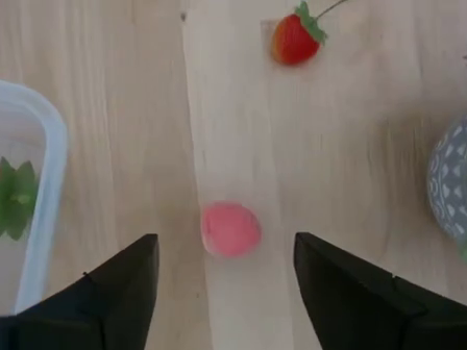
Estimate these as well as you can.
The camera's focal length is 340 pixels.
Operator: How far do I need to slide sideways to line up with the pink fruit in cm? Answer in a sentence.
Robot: The left/right gap between the gripper fingers and the pink fruit measures 0.8 centimetres right.
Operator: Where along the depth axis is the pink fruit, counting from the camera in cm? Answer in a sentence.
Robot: Measured from the camera, the pink fruit is 16.9 centimetres away.
